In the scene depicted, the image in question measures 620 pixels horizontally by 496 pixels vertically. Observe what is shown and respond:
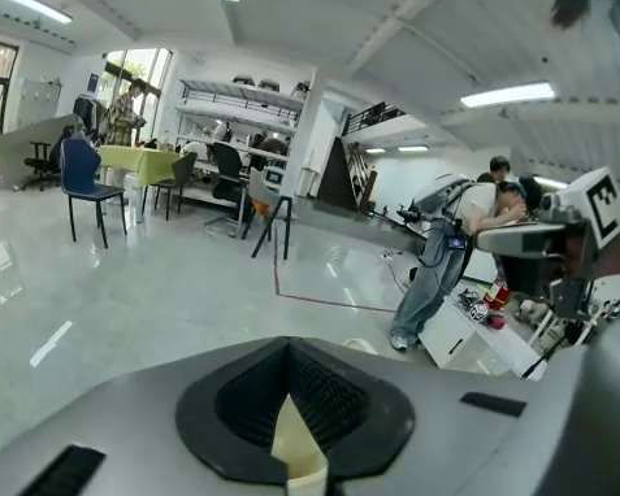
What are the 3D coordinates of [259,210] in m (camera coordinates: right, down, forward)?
(-0.454, -0.338, 1.716)

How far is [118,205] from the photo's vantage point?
178.0 cm

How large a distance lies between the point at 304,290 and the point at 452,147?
507.0 centimetres

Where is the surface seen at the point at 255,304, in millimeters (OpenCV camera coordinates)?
(-351, 373, 1222)

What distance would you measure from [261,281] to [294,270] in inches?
16.19

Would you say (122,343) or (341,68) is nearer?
(122,343)

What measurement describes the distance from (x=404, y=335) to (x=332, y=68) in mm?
3687

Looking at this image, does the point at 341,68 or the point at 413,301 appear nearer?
the point at 413,301

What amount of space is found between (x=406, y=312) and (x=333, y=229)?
2572mm

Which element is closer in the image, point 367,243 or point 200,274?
point 200,274

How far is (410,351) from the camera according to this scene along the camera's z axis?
4.115ft

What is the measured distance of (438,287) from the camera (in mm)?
1220

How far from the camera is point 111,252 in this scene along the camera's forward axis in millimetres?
1066

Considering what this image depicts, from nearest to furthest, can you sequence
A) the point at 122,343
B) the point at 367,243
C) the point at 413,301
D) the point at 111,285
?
the point at 122,343 → the point at 111,285 → the point at 413,301 → the point at 367,243

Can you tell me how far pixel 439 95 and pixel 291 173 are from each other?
9.390ft

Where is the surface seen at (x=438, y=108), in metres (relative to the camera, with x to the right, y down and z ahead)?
(2.461, -2.548, 2.909)

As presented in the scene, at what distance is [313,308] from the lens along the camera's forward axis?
1395 mm

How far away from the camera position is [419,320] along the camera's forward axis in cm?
127.4

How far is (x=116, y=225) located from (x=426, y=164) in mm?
6362

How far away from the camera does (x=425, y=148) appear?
4.480 m

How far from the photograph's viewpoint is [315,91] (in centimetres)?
260.1

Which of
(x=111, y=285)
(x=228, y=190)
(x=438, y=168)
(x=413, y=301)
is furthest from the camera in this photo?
(x=438, y=168)

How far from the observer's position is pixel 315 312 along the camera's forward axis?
1.359m
